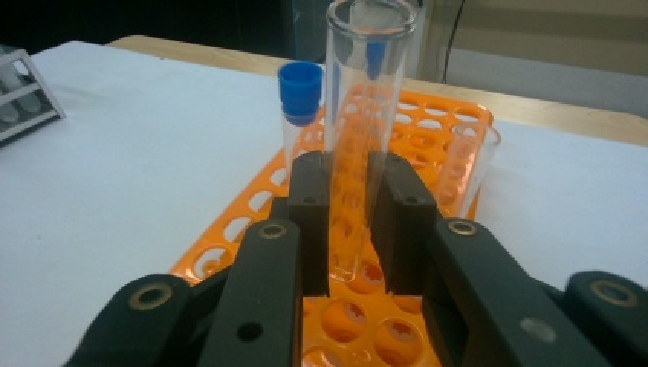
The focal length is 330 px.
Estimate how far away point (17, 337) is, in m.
0.183
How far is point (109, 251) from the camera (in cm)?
22.4
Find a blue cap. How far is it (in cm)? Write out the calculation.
Position in the image: (300, 72)
Edges: (300, 61), (300, 126)
Size in the image = 126 - 61 = 65 px
Real size ≈ 2.3 cm
Distance = focal length * real size / size in the image = 330 * 2.3 / 65 = 11.7 cm
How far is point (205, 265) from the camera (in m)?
0.160
